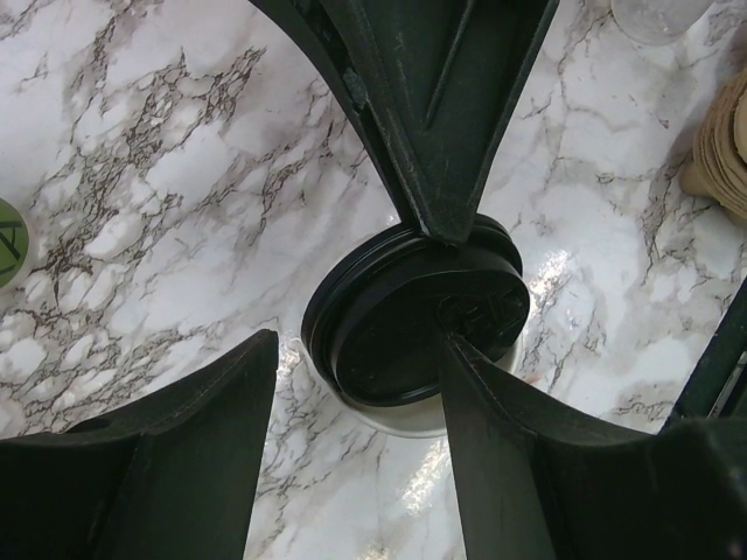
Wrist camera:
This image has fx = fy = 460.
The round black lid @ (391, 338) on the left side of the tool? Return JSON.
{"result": false}
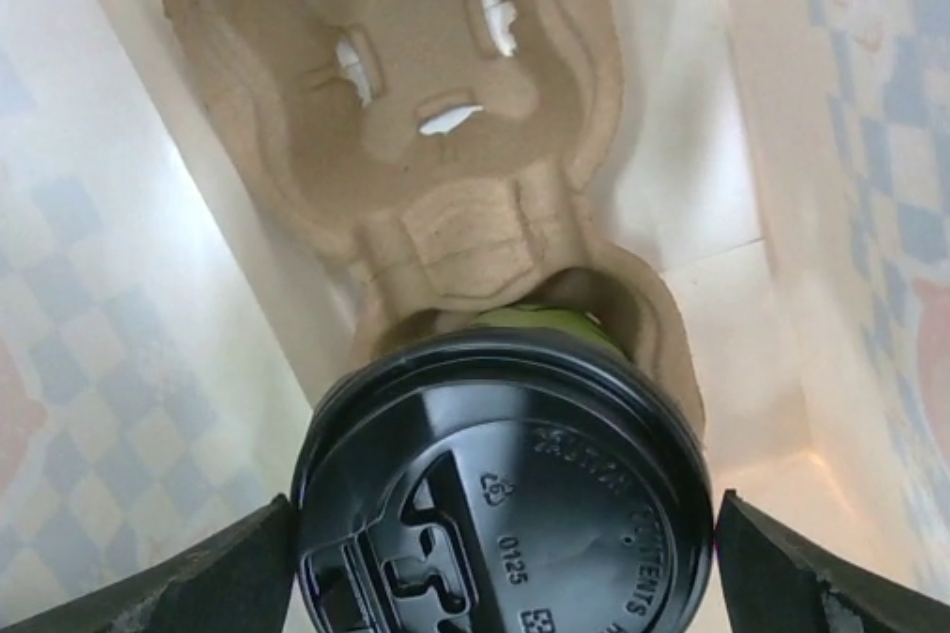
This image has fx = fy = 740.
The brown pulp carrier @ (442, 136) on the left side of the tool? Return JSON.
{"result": true}
